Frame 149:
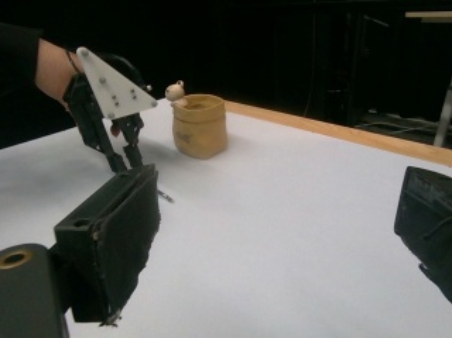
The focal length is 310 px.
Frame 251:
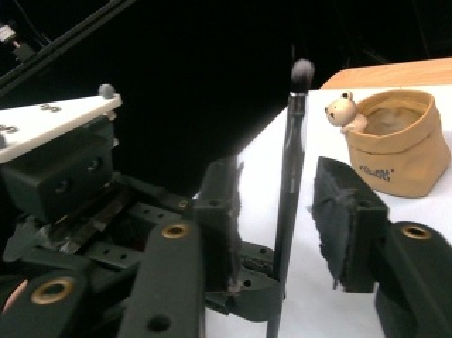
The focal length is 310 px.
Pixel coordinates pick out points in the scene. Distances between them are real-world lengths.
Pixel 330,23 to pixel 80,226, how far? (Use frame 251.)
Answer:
1.392 m
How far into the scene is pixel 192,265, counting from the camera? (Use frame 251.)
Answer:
0.062 m
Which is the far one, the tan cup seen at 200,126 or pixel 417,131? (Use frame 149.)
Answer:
pixel 417,131
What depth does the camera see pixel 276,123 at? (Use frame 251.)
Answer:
0.546 m
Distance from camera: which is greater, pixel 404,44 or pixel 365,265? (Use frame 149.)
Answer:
pixel 404,44
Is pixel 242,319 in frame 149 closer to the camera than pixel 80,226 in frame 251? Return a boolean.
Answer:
false
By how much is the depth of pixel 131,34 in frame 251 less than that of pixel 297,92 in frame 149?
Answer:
0.803 m
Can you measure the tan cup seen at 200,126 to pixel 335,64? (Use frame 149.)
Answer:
1.484 m
